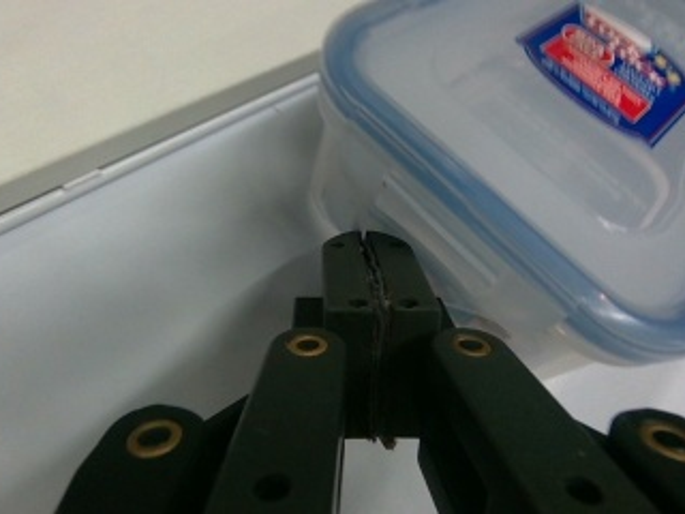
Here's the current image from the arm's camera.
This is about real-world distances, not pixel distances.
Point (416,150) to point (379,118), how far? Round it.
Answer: 1 centimetre
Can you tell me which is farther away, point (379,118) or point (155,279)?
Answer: point (155,279)
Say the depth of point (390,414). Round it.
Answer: 8 centimetres
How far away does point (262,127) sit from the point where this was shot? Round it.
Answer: 14 centimetres
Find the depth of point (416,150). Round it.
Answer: 9 centimetres
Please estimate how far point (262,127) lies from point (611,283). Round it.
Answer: 11 centimetres
